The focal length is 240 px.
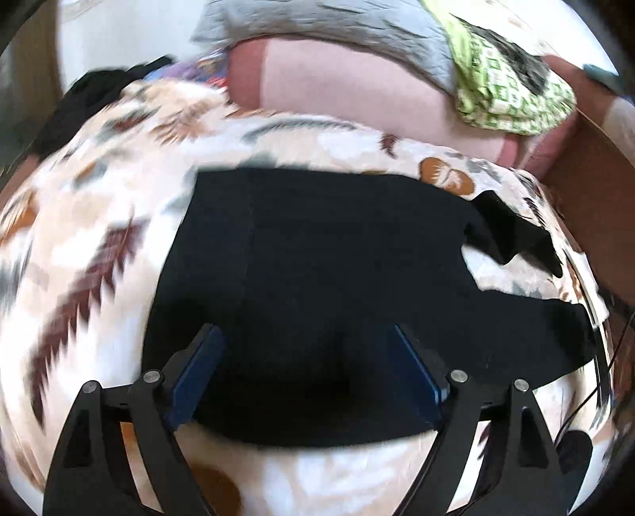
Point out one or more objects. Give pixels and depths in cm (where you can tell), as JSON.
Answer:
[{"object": "leaf-print bed cover", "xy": [91, 255]}, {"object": "green patterned cloth", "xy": [512, 91]}, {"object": "grey blanket", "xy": [349, 28]}, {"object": "black pants", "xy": [337, 270], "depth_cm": 18.5}]

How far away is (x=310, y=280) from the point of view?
17.9 cm

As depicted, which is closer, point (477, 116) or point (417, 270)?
point (417, 270)

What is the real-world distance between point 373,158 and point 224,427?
0.371 m

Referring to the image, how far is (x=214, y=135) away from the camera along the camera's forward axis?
32.8 cm

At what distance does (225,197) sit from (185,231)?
52 millimetres

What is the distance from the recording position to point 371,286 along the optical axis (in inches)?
7.07

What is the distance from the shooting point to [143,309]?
154 millimetres

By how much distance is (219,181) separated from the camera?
0.770 ft

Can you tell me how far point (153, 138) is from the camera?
0.292m

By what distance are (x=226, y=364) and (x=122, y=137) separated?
43.0 cm

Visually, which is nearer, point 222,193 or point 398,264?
point 398,264

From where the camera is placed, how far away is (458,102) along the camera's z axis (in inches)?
14.74

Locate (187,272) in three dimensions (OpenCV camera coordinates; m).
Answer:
(-0.091, 0.010, 0.173)

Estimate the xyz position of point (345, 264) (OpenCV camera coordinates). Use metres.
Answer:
(0.031, 0.004, 0.189)

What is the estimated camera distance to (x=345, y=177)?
0.845 ft

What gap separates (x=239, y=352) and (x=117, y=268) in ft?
0.444

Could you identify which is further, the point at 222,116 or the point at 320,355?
the point at 222,116
